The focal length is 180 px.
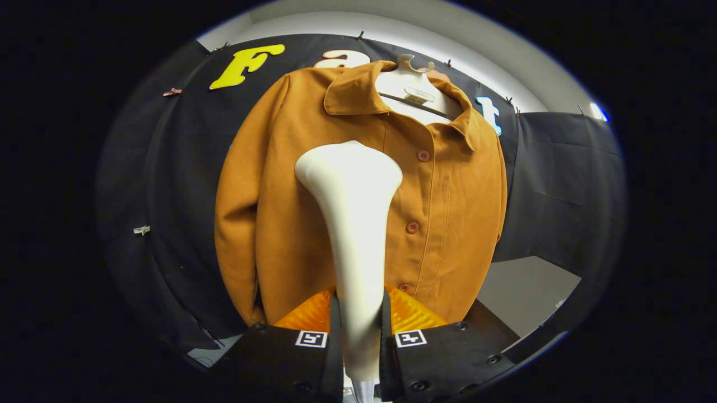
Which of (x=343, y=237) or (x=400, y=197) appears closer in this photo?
(x=343, y=237)

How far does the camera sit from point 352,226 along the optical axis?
11.5cm

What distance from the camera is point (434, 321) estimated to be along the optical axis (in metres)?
0.079

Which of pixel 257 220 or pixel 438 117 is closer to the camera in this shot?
pixel 257 220

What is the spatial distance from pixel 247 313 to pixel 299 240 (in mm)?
178

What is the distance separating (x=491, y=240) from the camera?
0.241m

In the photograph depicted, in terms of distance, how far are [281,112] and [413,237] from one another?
226 mm

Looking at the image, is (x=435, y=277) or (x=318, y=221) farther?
(x=435, y=277)

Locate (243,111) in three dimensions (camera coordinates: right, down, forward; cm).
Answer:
(-38.9, -36.8, 41.9)

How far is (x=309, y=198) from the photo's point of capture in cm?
17.4

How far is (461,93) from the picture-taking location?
7.75 inches

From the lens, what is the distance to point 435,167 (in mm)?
204

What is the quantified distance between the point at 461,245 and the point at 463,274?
60 millimetres

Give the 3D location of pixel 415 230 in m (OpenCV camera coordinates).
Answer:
(0.063, 0.030, 0.212)

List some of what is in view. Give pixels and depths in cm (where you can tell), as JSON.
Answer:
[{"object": "button placket", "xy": [413, 226], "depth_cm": 21.0}, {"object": "jacket", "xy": [443, 224], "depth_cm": 22.0}, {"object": "garment steamer", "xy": [352, 224], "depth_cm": 11.5}, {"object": "dark booth wall", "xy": [560, 184]}, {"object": "pale hanger", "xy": [411, 83]}]

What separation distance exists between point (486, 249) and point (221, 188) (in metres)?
0.377

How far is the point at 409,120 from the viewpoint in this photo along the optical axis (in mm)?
171

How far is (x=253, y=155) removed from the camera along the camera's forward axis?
163mm
